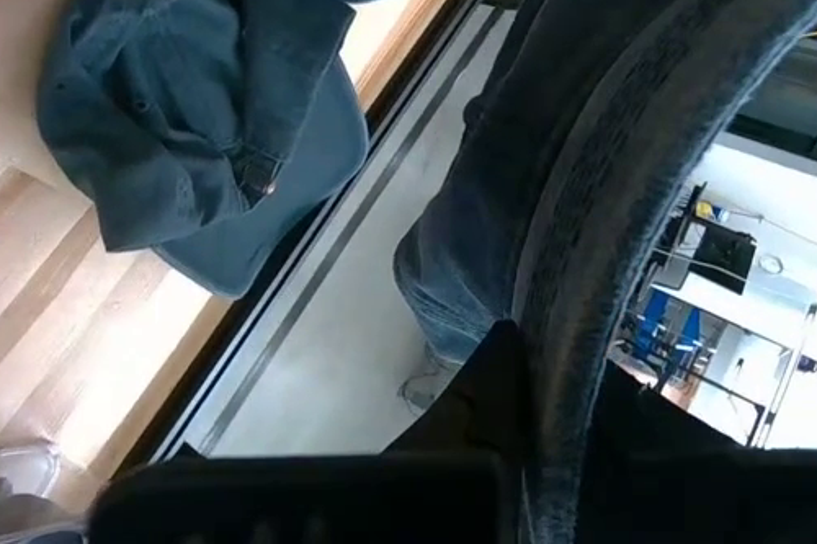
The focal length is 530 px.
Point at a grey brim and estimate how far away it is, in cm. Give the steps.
Pixel: (219, 257)
Opposite edges: (192, 278), (359, 105)
Apparent size = √((359 - 192)² + (278 - 105)²) = 240 px
Actual size ≈ 15.8 cm
Depth = focal length × actual size / apparent size = 530 × 15.8 / 240 = 34.9 cm
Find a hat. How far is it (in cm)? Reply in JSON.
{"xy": [193, 67], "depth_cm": 30.0}
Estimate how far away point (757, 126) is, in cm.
405.6
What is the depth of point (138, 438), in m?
0.39
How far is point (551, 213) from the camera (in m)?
0.10
